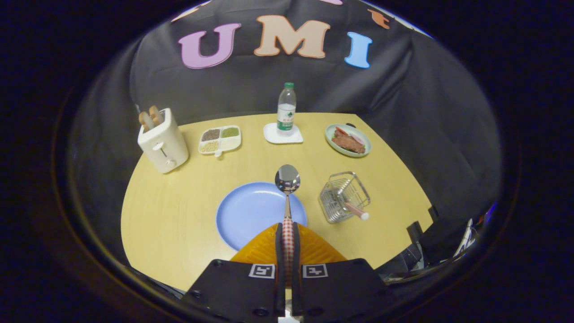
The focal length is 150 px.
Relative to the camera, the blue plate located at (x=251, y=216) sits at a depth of 31 centimeters.
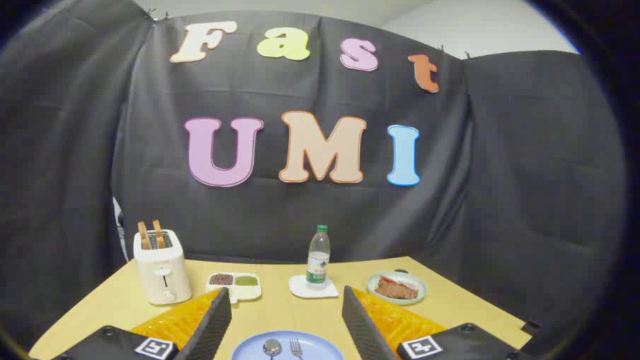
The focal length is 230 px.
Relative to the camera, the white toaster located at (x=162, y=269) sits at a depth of 38 centimeters.
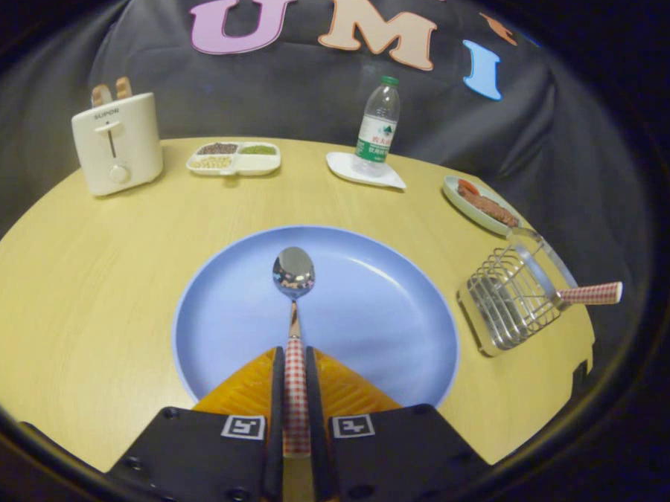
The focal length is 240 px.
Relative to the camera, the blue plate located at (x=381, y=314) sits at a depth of 19 centimeters.
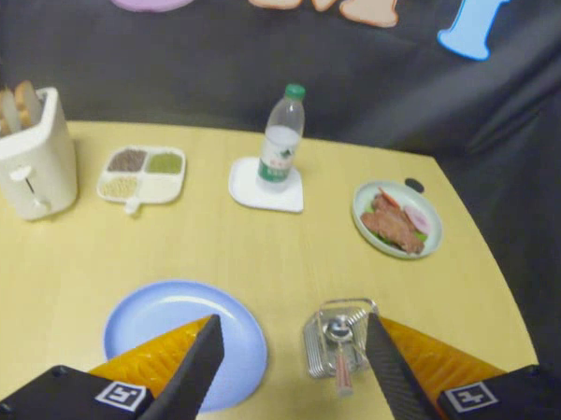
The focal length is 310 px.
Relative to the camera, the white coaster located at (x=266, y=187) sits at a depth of 56 centimeters.
